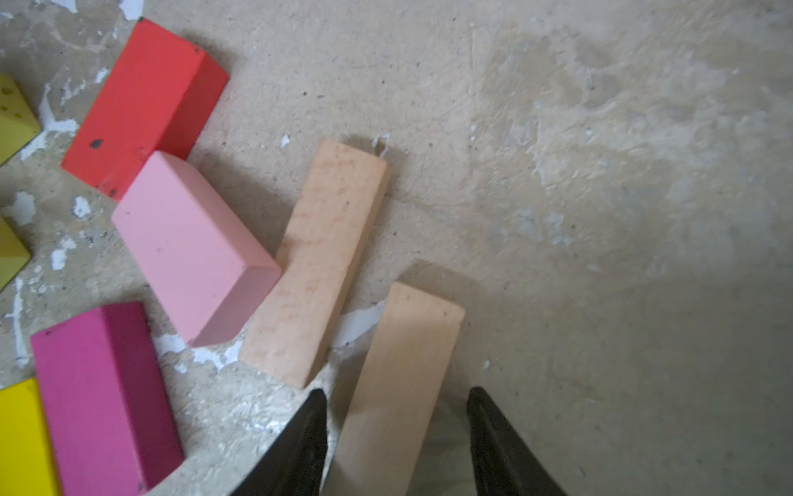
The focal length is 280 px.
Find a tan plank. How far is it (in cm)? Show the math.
Location: (403, 344)
Endpoints: (355, 387), (433, 412)
Apparent size = sqrt((433 - 355)^2 + (412 - 387)^2) = 82 px
Real size: about 2.5 cm
Distance from the camera = focal length * real size / apparent size = 280 * 2.5 / 82 = 8.5 cm
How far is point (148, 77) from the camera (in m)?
0.102
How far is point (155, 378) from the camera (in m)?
0.106
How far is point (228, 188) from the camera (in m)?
0.112
